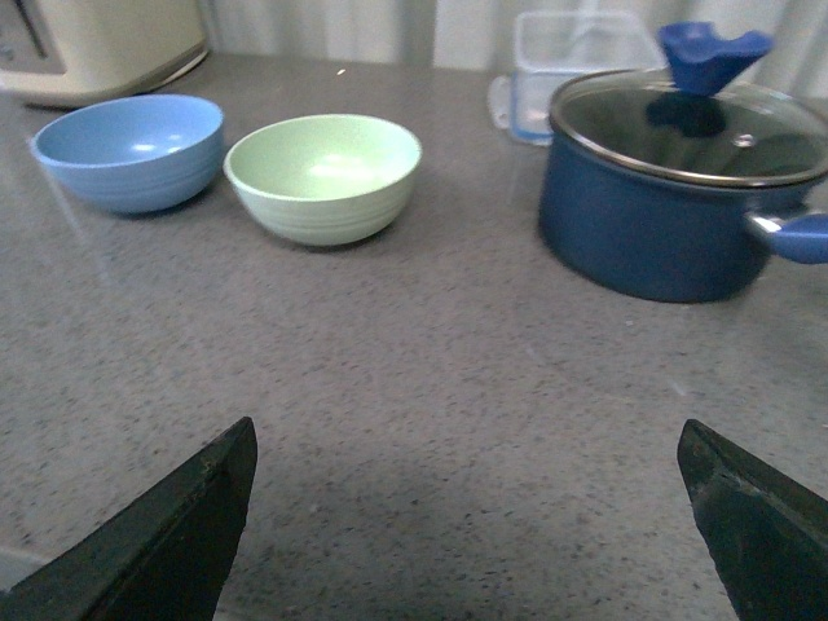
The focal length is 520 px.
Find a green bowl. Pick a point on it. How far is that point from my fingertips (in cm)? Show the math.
Where the fingertips would meet: at (455, 432), depth ≈ 10.0 cm
Green bowl: at (325, 176), depth ≈ 40.8 cm
Forward = object depth - fingertip depth = 40.8 - 10.0 = 30.8 cm
Right of the fingertips ≈ -7.9 cm
Down from the fingertips ≈ -13.4 cm
Straight-line distance = √(forward² + right² + down²) = √(30.8² + (-7.9)² + (-13.4)²) = 34.5 cm
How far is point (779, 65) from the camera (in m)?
0.617
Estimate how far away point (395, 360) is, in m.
0.282
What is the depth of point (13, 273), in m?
0.345
